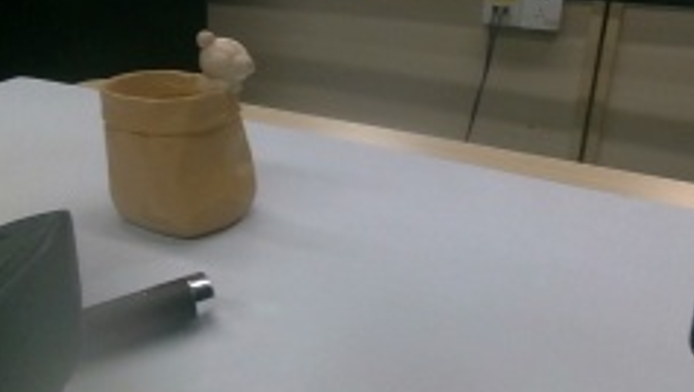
### Compute the depth of the pot at x=180, y=150 in camera coordinates. Answer in centimeters. No need to be exact. Say it as you would aloud.
Thirty-three centimetres

### Estimate the true distance between the spot at x=185, y=194 and the spot at x=115, y=86. Answer in centimeters. No need to be exact. Say it as you would aloud.
Eight centimetres

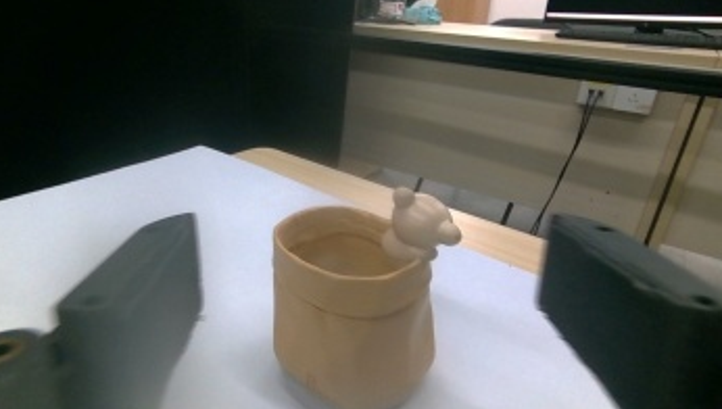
### Compute the depth of the cup at x=353, y=314 in camera coordinates. Answer in centimeters. No need to be exact. Say it as you would aloud.
Nineteen centimetres

### Estimate the true distance between the spot at x=677, y=387 and the cup at x=353, y=314. Answer in centimeters. No need to be exact. Say it as you would aloud.
Thirteen centimetres

